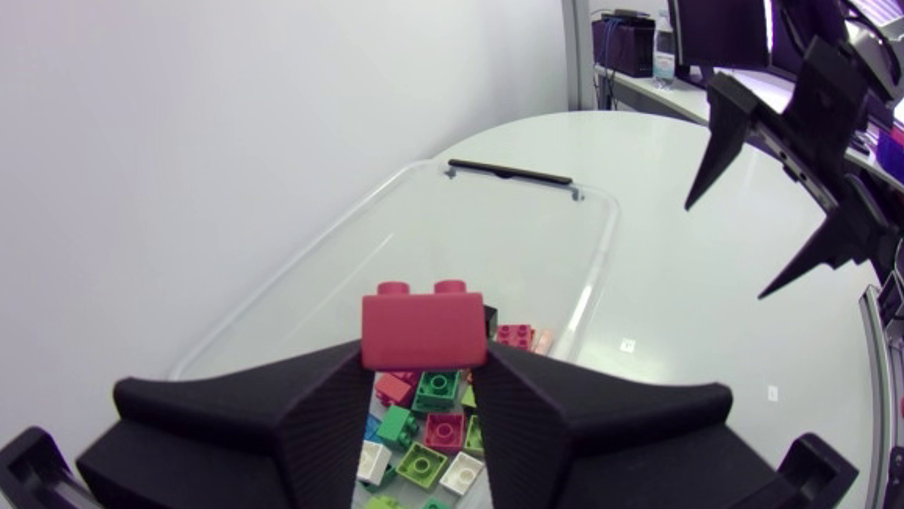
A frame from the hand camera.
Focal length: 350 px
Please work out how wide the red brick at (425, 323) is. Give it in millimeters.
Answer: 19 millimeters
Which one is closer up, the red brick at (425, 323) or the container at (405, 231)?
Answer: the red brick
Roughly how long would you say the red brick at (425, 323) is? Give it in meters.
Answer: 0.031 meters
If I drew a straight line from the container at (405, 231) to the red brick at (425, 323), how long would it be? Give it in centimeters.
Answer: 22.7 centimeters
